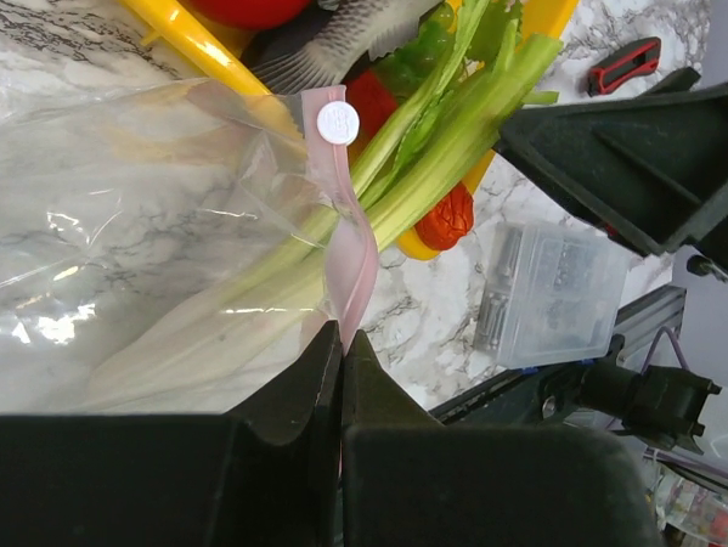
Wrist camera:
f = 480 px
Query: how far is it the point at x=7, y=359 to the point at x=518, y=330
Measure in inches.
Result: 14.8 in
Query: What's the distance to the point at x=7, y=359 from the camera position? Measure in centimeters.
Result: 22.8 cm
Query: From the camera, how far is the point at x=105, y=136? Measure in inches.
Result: 9.3 in
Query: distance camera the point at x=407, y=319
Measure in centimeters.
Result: 39.7 cm
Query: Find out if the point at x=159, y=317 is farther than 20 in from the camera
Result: no
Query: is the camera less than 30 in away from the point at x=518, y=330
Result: yes
